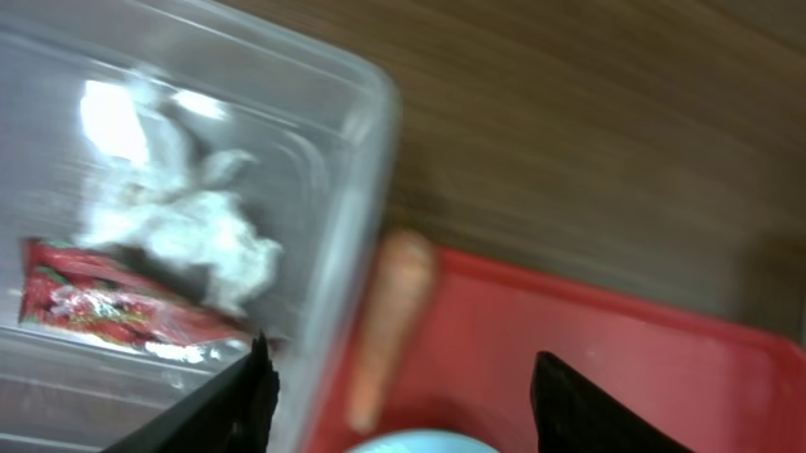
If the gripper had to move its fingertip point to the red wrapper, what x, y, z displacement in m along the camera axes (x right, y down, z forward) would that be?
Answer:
[-0.172, 0.005, 0.127]
